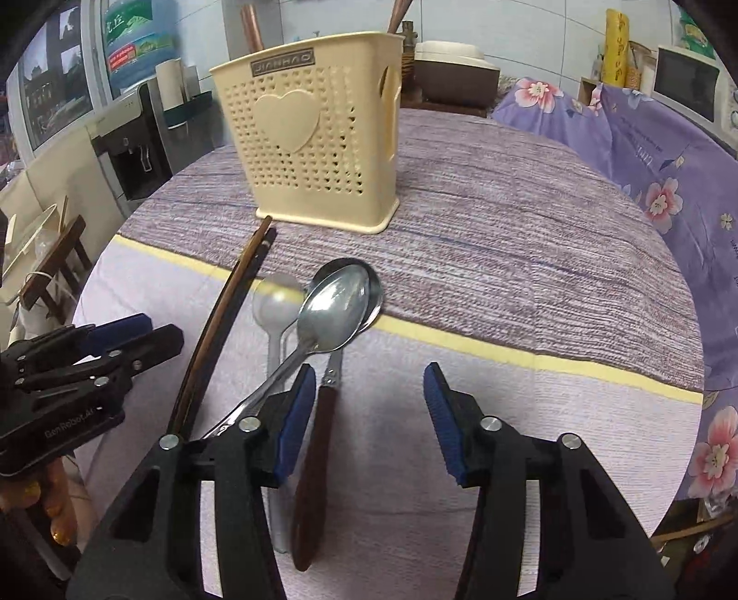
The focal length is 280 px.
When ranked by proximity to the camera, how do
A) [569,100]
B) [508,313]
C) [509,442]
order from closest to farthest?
[509,442]
[508,313]
[569,100]

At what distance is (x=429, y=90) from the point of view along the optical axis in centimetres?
59.5

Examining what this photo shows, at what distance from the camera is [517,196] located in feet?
0.859

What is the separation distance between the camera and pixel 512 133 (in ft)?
1.351

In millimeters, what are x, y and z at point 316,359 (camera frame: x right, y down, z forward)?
(-30, 35, 155)

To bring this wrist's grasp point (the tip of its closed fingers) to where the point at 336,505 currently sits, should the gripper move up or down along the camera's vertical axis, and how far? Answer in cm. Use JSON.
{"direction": "down", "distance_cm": 5.8}

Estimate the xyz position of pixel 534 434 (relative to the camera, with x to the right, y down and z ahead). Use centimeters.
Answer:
(8.4, 7.0, 11.5)

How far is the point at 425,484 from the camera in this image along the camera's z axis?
107mm

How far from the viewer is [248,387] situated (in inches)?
5.69

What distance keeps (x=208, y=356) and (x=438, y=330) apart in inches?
5.63

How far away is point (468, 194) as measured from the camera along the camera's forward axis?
263mm

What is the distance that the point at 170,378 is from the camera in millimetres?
147

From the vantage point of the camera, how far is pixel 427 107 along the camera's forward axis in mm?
616

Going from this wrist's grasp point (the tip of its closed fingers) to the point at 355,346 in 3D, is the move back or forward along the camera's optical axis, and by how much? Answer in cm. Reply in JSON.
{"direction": "forward", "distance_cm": 3.1}

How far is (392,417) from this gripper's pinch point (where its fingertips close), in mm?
25

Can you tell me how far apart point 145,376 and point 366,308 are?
0.162 m

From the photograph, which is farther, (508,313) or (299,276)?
(299,276)

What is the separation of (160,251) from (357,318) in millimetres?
240

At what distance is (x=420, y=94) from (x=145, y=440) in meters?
0.935

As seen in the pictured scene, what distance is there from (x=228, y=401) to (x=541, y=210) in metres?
0.312

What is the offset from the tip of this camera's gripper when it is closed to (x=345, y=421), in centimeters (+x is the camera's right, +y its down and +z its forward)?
(-1.3, 2.5, 0.2)

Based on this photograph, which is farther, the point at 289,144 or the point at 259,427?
the point at 289,144

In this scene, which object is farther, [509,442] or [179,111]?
[179,111]

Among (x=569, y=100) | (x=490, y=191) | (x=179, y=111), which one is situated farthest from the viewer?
(x=179, y=111)

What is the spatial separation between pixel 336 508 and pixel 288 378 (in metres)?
0.075

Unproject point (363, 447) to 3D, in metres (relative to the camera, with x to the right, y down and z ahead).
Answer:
(-0.003, 0.071, 0.122)

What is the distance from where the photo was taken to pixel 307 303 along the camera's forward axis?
0.161 meters
